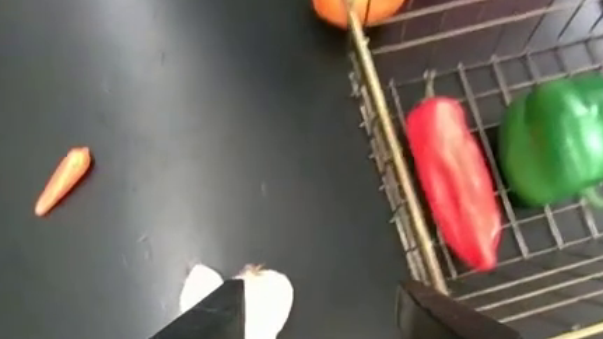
**Question:** Turning the photo 90 degrees so its left edge becomes the bottom, would the red pepper at (453, 178) be below or above the gripper?
**Answer:** above

**Question:** If the red pepper at (453, 178) drifted to the right in the image, would it gain clearance from the green pepper at (568, 136)?
**Answer:** no

**Question:** To find the green pepper at (568, 136) in a copy of this photo rotated 180 degrees, should you look on the right or left?
**Answer:** left

